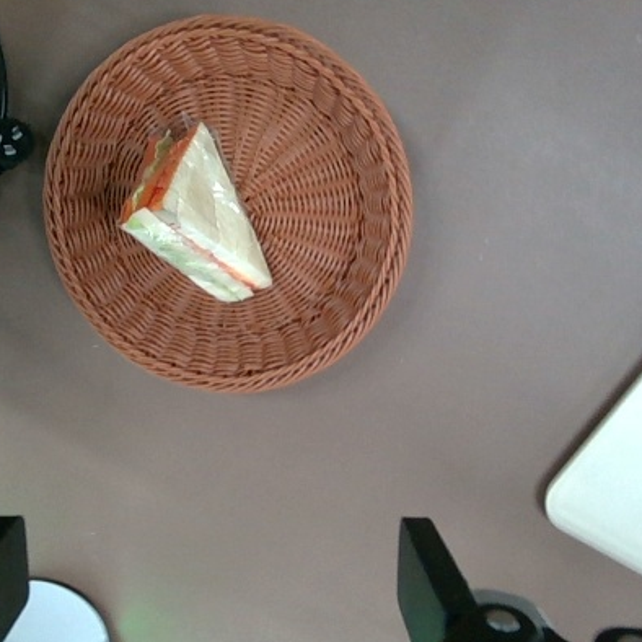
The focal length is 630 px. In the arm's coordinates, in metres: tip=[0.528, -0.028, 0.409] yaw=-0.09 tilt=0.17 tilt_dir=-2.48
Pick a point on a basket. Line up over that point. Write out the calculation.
Basket: pixel (310, 142)
Spot straight below the gripper: (303, 257)
Error right in the picture ≈ 0.005 m
Error up in the picture ≈ 0.094 m
Picture right, in the arm's axes = (cos(yaw), sin(yaw)) = (cos(-0.09), sin(-0.09)) = (0.996, -0.090)
Picture up, in the arm's axes = (-sin(yaw), cos(yaw)) = (0.090, 0.996)
Move = error right · picture right + error up · picture up = 0.005 · (0.996, -0.090) + 0.094 · (0.090, 0.996) = (0.013, 0.093) m
Target = tip + move = (0.528, -0.028) + (0.013, 0.093) = (0.541, 0.065) m
Length of the move = √(0.013² + 0.093²) = 0.094 m
Lined up to begin with (within 0.02 m)? 0.094 ≥ 0.02, so no
